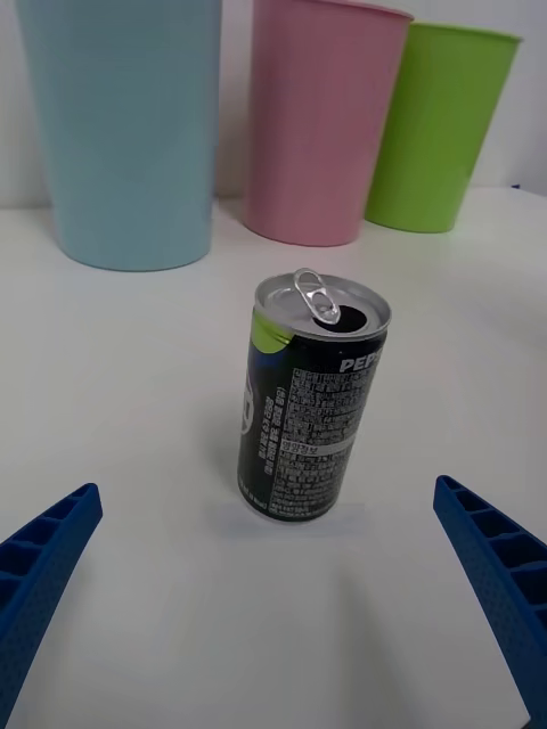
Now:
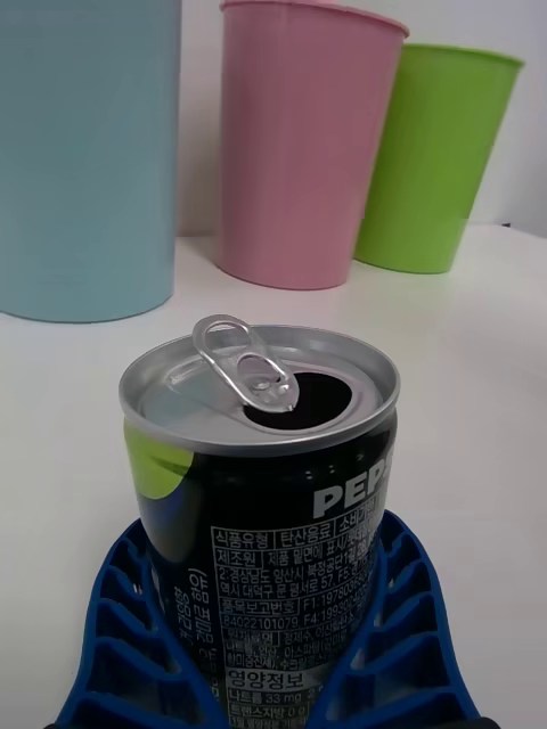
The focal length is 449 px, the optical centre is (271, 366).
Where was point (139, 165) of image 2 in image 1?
[188, 143]
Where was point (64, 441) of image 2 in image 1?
[145, 351]
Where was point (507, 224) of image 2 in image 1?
[516, 186]
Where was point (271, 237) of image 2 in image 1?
[292, 200]
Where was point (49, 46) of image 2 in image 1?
[126, 53]
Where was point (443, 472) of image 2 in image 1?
[419, 379]
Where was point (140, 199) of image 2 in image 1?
[189, 170]
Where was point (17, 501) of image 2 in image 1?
[122, 385]
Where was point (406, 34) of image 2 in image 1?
[412, 19]
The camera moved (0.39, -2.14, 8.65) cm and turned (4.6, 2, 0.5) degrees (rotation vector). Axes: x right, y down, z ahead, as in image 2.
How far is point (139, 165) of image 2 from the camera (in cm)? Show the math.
In image 1: (188, 143)
Lens distortion: small
Corrected for the turn = (188, 143) rotated by (-4.6, -2, -0.5) degrees = (173, 186)
Parallax in x = 173 - 139 = 34 px
Pixels from centre = 173 - 271 = -98 px
Depth = (focal length * move right - pixels from centre * move ahead) / parallax = (449 * 0.39 - (-98) * 8.65) / 34 = (175.11 - (-847.7)) / 34 = 1022.81 / 34 = 30.1 cm
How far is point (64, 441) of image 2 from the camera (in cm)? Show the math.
In image 1: (145, 351)
Lens distortion: small
Corrected for the turn = (145, 351) rotated by (-4.6, -2, -0.5) degrees = (128, 388)
Parallax in x = 128 - 64 = 64 px
Pixels from centre = 128 - 271 = -143 px
Depth = (focal length * move right - pixels from centre * move ahead) / parallax = (449 * 0.39 - (-143) * 8.65) / 64 = (175.11 - (-1236.95)) / 64 = 1412.06 / 64 = 22.1 cm
